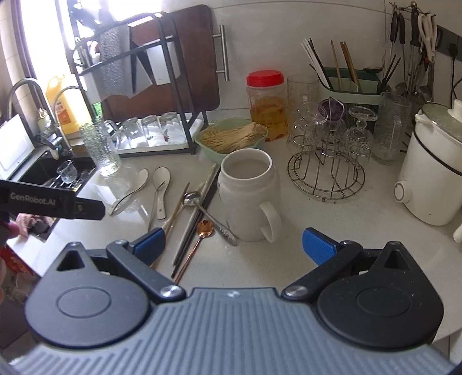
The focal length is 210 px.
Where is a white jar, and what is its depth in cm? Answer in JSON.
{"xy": [249, 183], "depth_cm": 25.8}
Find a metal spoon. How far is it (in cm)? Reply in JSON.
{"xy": [191, 198], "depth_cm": 41.2}
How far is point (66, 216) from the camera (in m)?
0.128
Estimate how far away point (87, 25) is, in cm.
33.1
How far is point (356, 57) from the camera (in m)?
0.435
